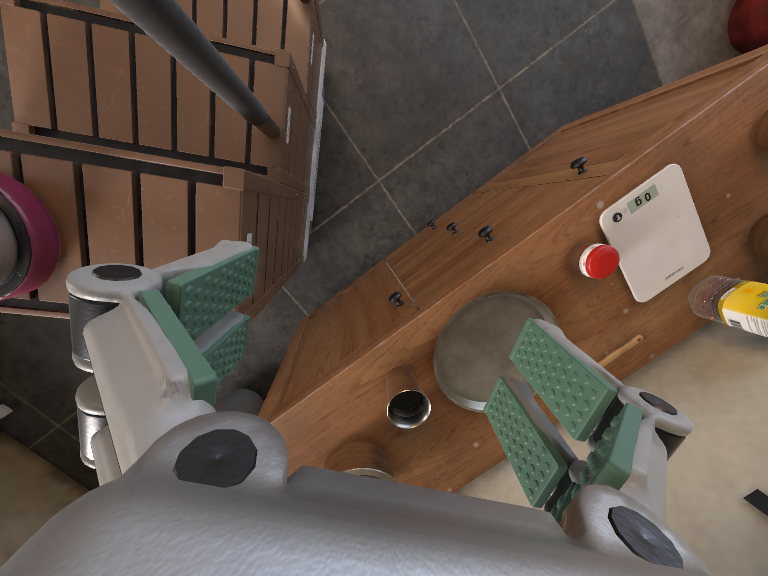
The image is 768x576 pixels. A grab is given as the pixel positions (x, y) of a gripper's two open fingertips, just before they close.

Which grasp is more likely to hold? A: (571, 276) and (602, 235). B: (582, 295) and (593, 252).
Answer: A

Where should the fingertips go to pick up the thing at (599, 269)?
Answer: [[583, 280], [599, 237]]

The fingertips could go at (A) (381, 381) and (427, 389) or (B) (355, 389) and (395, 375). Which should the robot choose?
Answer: A

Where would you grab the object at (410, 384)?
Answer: [[382, 392], [422, 378]]

